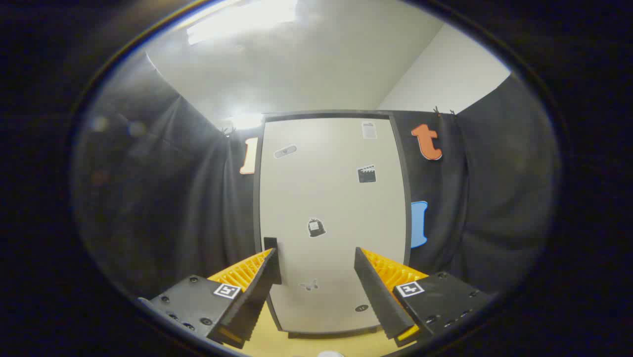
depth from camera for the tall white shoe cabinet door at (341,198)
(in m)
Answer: 0.365 m
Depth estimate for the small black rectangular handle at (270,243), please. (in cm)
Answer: 33.5 cm
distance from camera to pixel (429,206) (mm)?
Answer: 777 mm
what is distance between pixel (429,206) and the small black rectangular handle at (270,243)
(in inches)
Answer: 34.0 in
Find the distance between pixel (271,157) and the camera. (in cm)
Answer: 38.8 cm
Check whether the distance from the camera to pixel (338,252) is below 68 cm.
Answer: Yes
